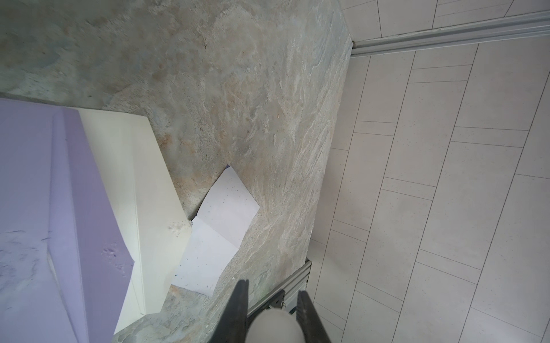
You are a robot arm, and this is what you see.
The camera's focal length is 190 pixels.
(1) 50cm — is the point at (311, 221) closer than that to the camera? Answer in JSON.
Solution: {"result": false}
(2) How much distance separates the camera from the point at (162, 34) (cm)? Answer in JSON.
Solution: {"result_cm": 18.9}
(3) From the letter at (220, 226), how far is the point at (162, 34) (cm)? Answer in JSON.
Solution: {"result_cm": 23.2}
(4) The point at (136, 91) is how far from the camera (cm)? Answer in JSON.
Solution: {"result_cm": 18.2}
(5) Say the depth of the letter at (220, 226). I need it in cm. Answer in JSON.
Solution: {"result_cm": 30.1}
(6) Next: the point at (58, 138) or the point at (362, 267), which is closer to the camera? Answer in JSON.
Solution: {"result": "point at (58, 138)"}
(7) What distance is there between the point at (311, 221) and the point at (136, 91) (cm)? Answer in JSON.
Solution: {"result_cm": 59.2}
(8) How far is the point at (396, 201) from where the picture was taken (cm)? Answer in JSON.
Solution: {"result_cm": 60.0}
